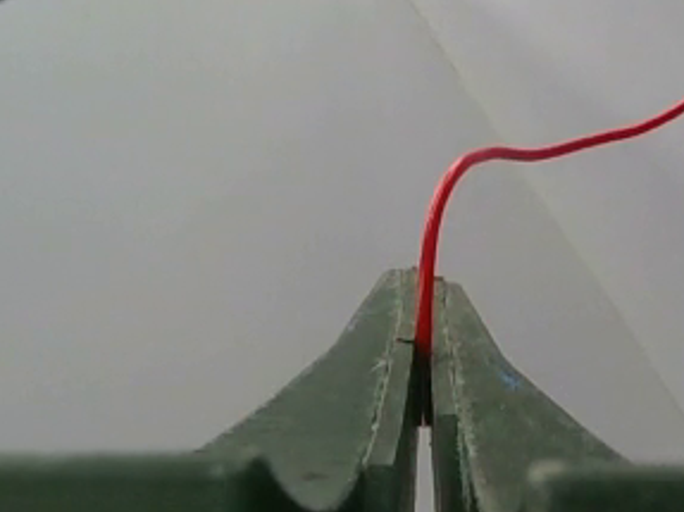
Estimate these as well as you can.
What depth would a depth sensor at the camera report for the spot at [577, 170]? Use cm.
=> 94.5 cm
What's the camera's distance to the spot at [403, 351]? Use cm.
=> 10.9 cm
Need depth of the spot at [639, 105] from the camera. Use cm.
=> 85.1 cm
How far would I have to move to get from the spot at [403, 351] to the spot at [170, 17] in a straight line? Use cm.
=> 78.9 cm
